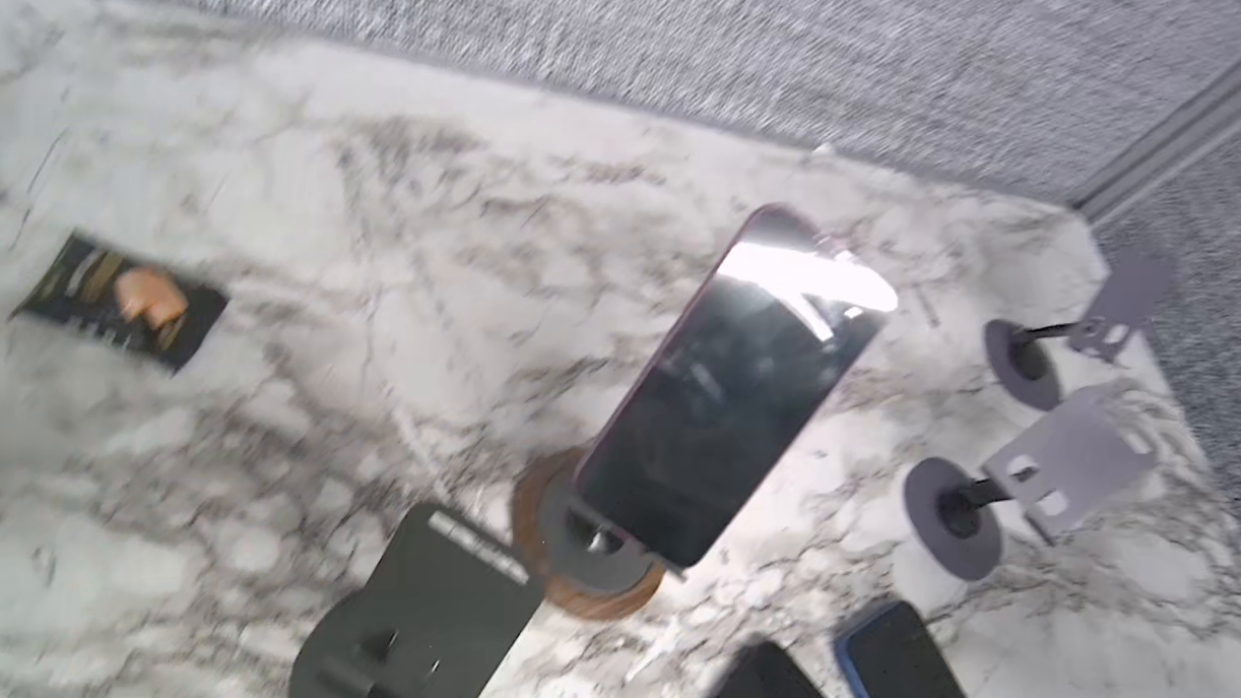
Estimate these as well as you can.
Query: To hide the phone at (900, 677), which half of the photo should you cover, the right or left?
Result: Right
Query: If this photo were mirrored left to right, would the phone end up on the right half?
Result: No
